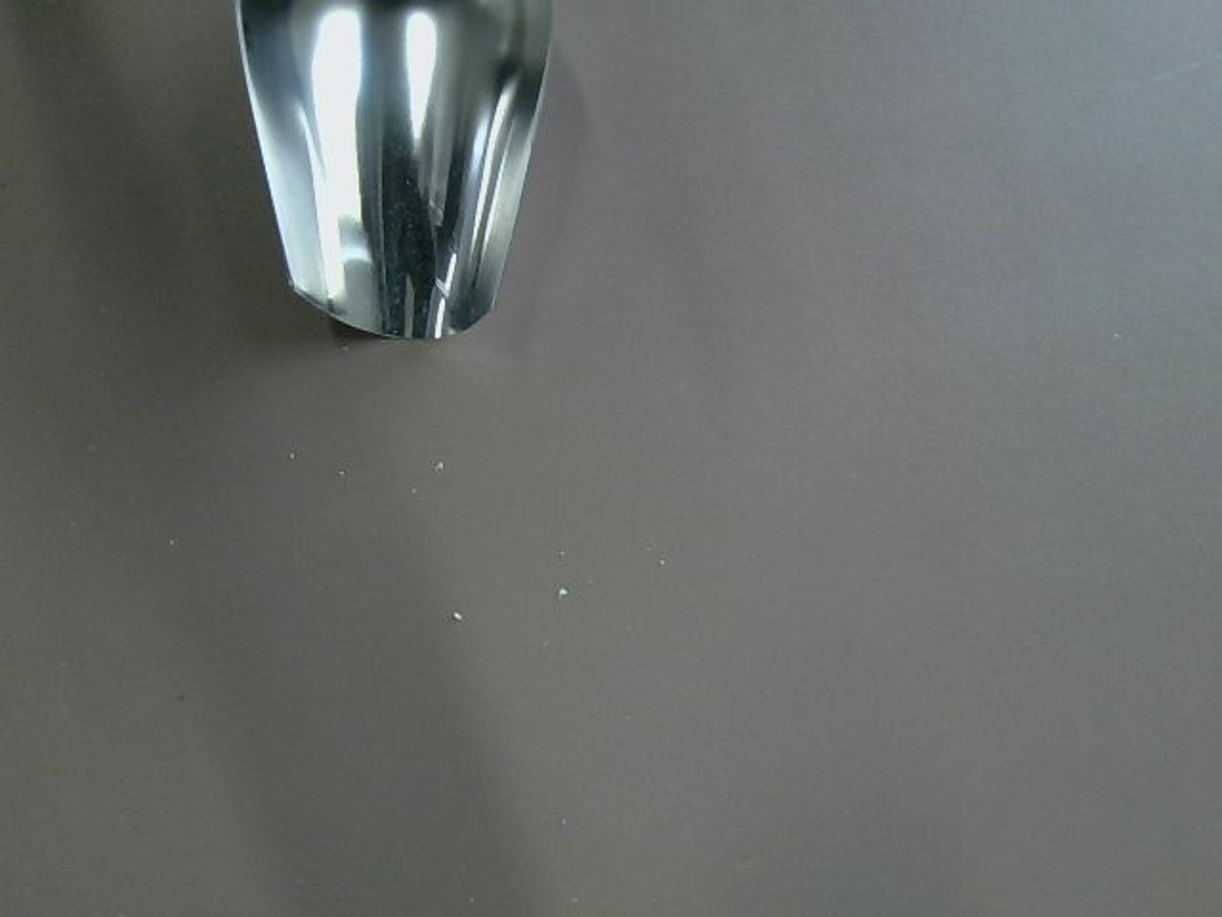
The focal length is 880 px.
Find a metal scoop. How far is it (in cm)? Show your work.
Location: (390, 155)
Endpoints: (266, 170), (526, 170)
Size in pixels = 526 - 266 = 260 px
Actual size ≈ 8.4 cm
Distance = focal length * actual size / size in pixels = 880 * 8.4 / 260 = 28.4 cm
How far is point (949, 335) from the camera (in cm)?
32.2
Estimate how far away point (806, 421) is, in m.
0.323
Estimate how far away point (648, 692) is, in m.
0.330
